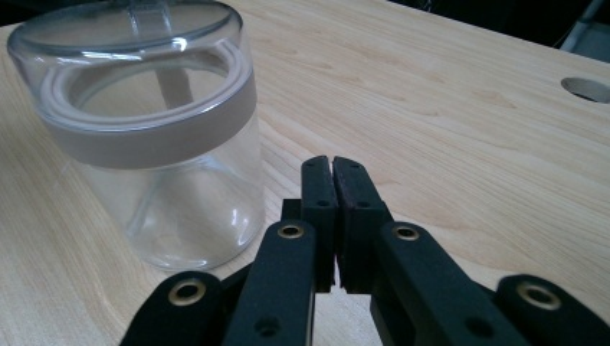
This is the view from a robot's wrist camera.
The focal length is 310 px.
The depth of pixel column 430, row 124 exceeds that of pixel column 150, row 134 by 15.8 cm.
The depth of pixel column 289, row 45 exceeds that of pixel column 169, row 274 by 19.6 cm.
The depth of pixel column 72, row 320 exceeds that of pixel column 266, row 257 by 7.8 cm.
